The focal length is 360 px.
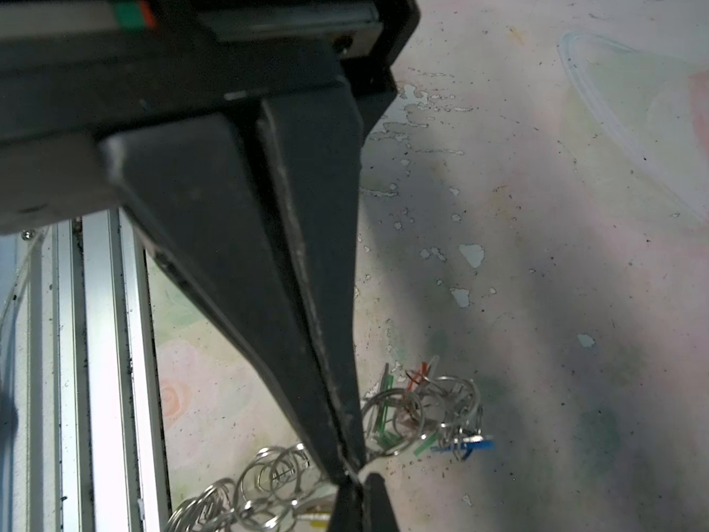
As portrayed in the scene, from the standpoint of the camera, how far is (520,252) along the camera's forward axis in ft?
0.94

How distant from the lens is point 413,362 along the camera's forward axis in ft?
0.84

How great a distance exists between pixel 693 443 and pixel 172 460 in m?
0.35

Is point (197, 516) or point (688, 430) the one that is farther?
point (688, 430)

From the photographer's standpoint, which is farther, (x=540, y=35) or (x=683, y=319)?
(x=540, y=35)

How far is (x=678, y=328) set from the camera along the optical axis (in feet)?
0.87

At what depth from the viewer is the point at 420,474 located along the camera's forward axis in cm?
22.9

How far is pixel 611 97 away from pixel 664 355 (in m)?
0.22

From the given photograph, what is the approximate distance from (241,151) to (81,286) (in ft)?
0.95

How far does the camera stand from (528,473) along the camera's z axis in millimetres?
230

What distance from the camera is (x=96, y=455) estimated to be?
235 mm

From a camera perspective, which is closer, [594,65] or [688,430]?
[688,430]

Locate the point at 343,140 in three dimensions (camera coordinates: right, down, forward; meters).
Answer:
(-0.002, -0.022, 0.071)

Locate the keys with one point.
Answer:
(417,418)

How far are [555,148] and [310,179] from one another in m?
0.32

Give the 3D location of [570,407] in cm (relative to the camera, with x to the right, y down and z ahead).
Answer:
(15.0, 9.2, 24.5)

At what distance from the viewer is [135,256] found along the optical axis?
0.28 m

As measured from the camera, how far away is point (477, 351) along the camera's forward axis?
25.8 cm
